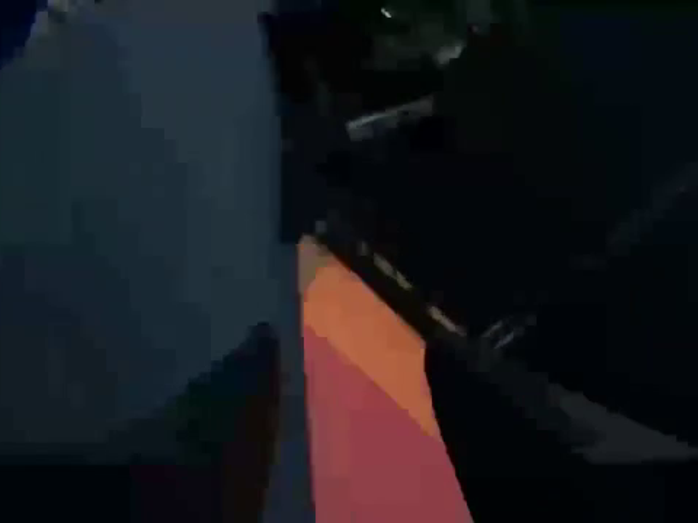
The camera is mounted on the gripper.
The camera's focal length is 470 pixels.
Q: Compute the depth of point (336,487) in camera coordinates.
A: about 423 millimetres
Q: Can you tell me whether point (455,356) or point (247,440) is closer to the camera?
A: point (247,440)
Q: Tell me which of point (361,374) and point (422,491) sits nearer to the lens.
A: point (422,491)
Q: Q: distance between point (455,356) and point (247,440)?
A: about 42 millimetres
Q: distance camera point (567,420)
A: about 66 millimetres
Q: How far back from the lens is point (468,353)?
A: about 90 millimetres
